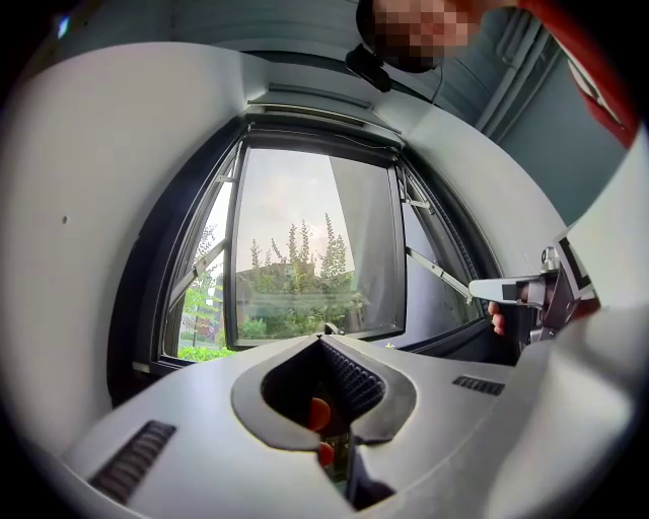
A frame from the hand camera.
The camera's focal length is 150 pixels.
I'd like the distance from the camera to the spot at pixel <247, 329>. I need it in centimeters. 47.8 centimeters.
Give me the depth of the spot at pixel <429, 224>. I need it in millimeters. 504 millimeters.
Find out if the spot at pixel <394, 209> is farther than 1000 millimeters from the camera No.
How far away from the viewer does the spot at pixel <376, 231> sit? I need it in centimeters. 63.3 centimeters.
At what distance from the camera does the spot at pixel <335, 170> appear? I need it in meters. 0.605 meters.
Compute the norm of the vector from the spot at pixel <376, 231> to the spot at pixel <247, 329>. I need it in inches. 24.8 inches.
